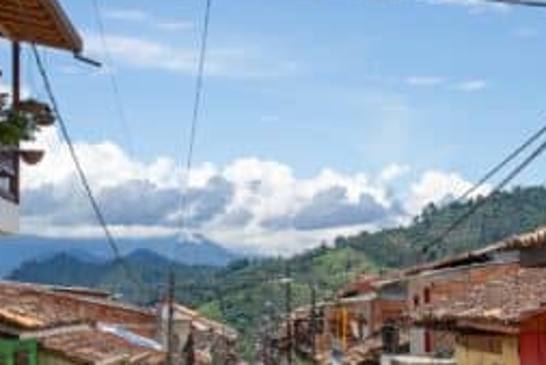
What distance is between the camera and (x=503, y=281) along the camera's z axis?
1018 inches

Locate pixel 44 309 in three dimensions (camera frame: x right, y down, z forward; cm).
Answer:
(-460, 256, 2586)

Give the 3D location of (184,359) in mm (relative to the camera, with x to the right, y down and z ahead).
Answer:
(-4822, 9647, 69986)

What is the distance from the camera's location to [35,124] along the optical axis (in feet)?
52.6

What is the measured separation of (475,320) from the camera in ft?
64.7

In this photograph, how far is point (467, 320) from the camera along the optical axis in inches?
799

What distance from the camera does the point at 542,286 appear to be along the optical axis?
2168cm

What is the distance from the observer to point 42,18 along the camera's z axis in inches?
667

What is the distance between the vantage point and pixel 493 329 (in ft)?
62.2

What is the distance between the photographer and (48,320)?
21.8 metres

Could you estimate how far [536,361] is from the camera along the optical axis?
62.5ft

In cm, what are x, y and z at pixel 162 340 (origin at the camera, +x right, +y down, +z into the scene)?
(-583, 834, 6803)
